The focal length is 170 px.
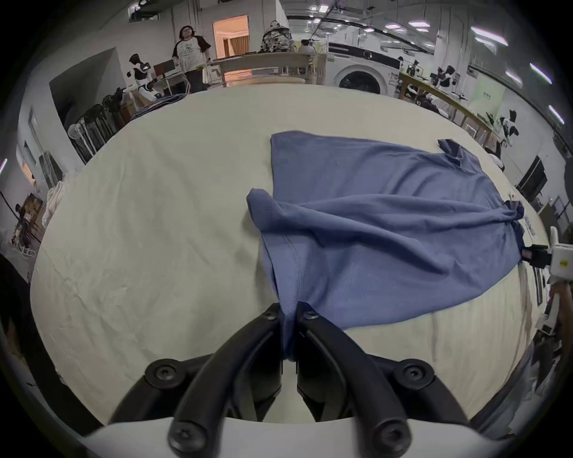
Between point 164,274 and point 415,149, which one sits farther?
point 415,149

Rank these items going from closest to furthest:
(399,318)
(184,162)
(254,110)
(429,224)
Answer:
(399,318), (429,224), (184,162), (254,110)

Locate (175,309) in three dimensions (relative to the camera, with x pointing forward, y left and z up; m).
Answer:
(0.129, 0.107, -0.077)

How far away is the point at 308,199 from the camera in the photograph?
7.76 inches

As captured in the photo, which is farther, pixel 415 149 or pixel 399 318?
pixel 415 149

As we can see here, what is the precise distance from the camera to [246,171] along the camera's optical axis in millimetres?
222

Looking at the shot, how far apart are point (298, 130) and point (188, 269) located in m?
0.288

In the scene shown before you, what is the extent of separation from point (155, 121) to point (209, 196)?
520mm

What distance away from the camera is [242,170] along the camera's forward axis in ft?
0.733

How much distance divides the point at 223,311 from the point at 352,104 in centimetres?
62.3

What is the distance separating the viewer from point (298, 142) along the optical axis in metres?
0.260

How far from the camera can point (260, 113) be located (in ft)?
1.128

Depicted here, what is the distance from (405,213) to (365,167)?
3.61 inches

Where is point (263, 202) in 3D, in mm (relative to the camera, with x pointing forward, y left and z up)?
(172, 24, 28)

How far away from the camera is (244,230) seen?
0.175 metres

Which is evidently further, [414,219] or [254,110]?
[254,110]

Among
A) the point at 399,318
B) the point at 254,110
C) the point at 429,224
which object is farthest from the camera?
the point at 254,110

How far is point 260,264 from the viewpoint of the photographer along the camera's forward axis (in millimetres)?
159

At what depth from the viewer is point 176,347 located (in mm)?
110

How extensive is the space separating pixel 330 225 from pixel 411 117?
648mm

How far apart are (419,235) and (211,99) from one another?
2.388 feet

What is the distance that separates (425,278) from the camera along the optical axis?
157mm

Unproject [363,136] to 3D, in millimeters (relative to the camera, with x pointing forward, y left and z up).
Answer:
(292, -158, 191)
